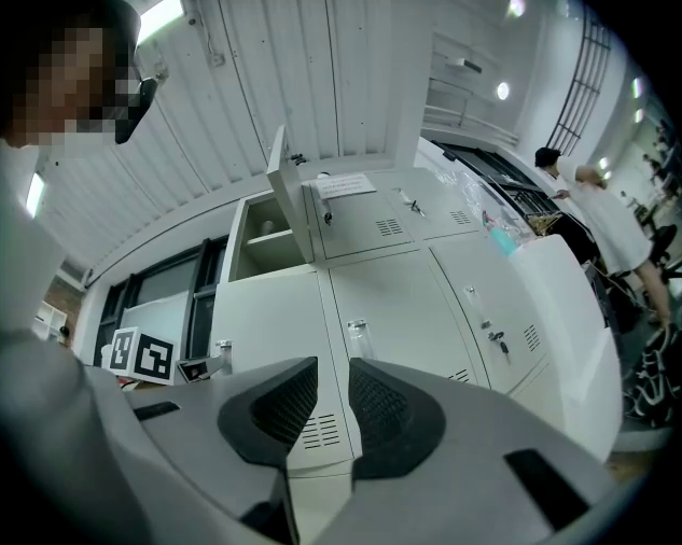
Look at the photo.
I want the one farther from the camera, the spot at pixel [415, 168] or the spot at pixel [465, 352]. Reply in plain English.
The spot at pixel [415, 168] is the farther one.
Is the spot at pixel [338, 393] nearer the camera than the spot at pixel [264, 276] is? (Y/N)
Y.
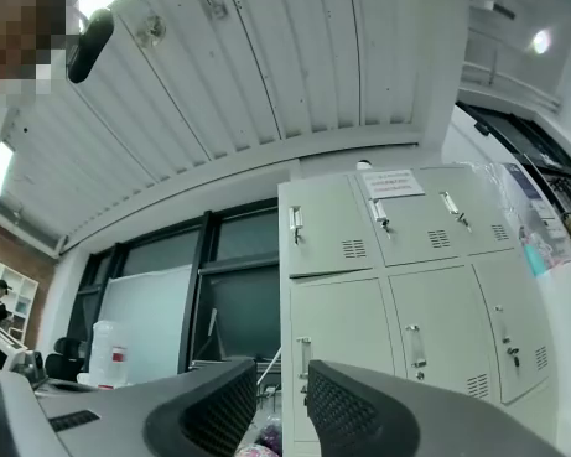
I want the one farther from the camera, the spot at pixel [170, 352] or the spot at pixel [418, 121]. Reply in plain English.
The spot at pixel [418, 121] is the farther one.
Is the spot at pixel [401, 253] nearer the camera than the spot at pixel [307, 165] is? (Y/N)
Y.
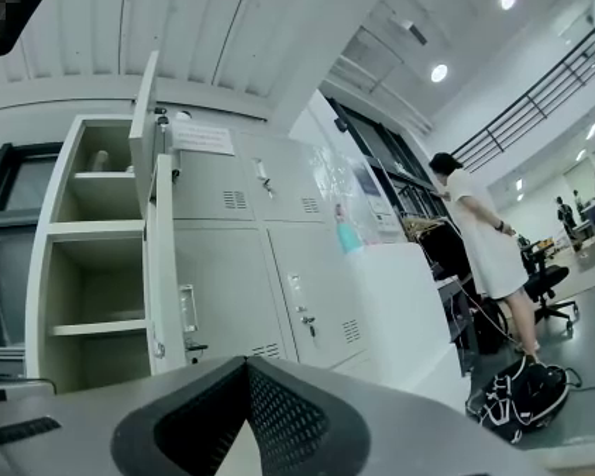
I want the one farther from the camera, the spot at pixel [264, 213] or the spot at pixel [293, 100]. Reply in plain English.
The spot at pixel [293, 100] is the farther one.
Is the spot at pixel [106, 258] nearer the camera than the spot at pixel [113, 107] is? (Y/N)
Y.
